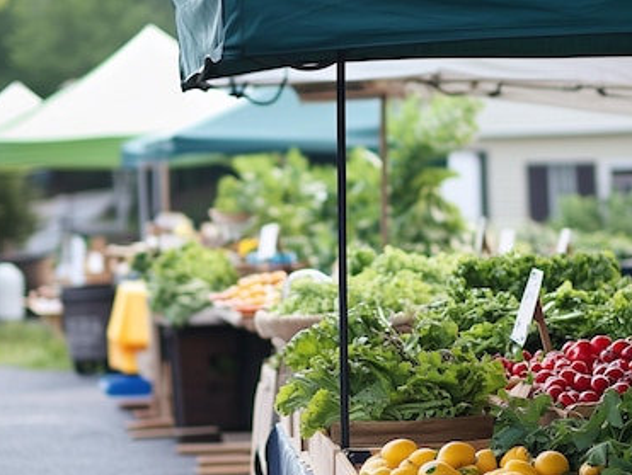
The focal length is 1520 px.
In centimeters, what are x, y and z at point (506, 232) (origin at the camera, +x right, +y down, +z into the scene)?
(118, -3, 935)

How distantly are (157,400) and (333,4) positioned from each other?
28.8 ft

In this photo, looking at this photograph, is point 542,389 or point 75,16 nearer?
point 542,389

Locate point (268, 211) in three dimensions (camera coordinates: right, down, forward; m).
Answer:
(-0.41, -0.22, 12.92)

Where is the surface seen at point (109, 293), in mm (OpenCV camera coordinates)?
(-2029, 554, 14974)

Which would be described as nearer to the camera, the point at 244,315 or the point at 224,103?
the point at 244,315

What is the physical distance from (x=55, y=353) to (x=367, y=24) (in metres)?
14.2

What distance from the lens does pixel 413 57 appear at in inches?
164

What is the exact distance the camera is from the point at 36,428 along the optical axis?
11734 mm

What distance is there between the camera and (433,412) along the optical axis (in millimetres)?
4492

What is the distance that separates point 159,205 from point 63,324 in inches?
101

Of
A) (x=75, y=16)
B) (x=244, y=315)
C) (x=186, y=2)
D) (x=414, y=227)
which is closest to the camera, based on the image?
(x=186, y=2)

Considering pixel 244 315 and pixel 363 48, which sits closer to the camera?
pixel 363 48

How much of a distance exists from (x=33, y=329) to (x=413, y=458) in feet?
54.2

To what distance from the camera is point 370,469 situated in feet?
12.9

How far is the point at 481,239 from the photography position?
10.9m

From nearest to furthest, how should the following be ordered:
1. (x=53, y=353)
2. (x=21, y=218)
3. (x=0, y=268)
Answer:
(x=53, y=353)
(x=0, y=268)
(x=21, y=218)

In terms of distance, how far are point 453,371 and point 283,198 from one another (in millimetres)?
8684

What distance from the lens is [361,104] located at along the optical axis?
16.4 m

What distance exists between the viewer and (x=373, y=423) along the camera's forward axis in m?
4.46

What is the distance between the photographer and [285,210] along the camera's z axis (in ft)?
41.6

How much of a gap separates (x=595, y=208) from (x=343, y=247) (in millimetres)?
20960

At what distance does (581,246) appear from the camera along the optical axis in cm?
1806
